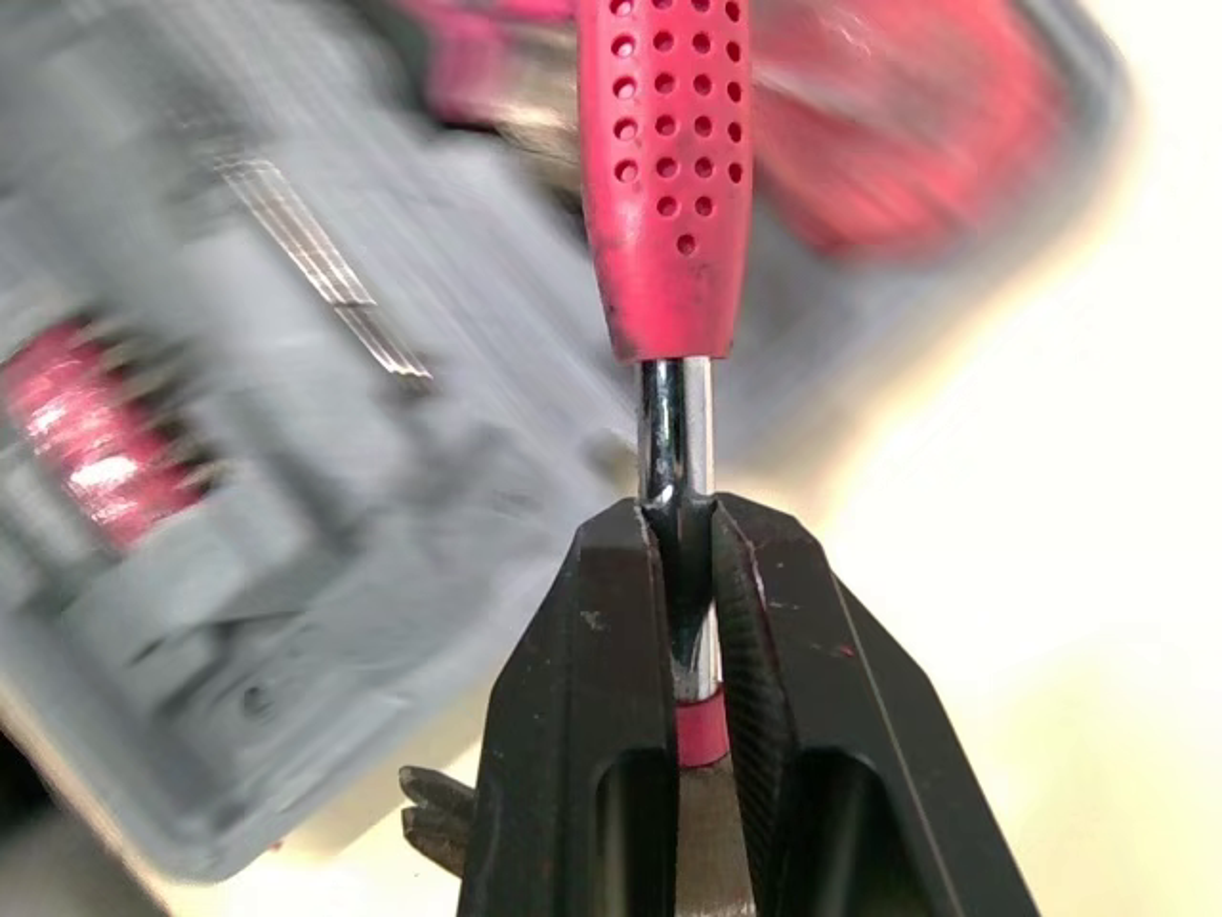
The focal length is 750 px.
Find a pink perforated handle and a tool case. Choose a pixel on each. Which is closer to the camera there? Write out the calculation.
Pink perforated handle: pixel (663, 75), depth ≈ 9.2 cm
Tool case: pixel (218, 658), depth ≈ 15.5 cm
Depths: 9.2 < 15.5
Closer to the camera: pink perforated handle
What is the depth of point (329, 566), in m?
0.153
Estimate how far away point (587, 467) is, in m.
0.146
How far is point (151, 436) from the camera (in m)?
0.154
